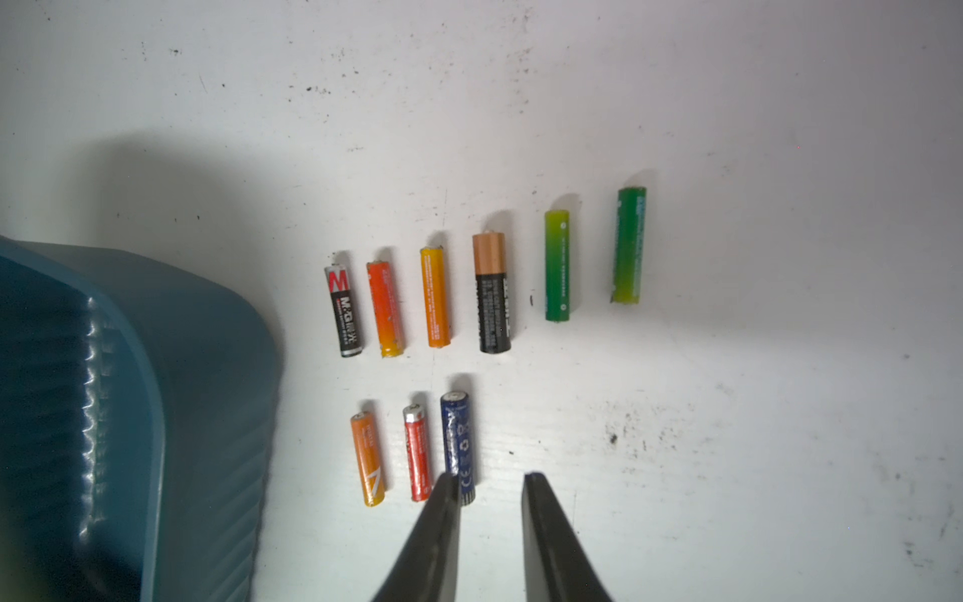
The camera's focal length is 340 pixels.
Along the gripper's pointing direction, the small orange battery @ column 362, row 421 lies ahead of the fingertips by 6.2 cm.
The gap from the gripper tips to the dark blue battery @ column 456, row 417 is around 5.9 cm.
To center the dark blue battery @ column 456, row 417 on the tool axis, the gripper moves 1.2 cm left and 2.5 cm down.
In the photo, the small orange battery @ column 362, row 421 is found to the left of the gripper.
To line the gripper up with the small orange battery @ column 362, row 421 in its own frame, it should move 6.0 cm left and 3.7 cm down.
